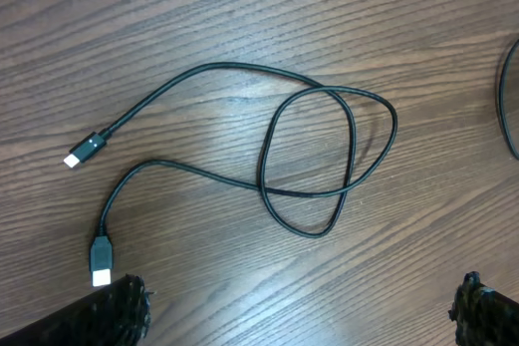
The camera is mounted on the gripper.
Left or right: which way must the jaws travel to line up with the plug at (101, 252)?
=> Left.
Along the approach vector, what's the offset from the TCP to the plug at (101, 252)?
=> 0.129 meters.
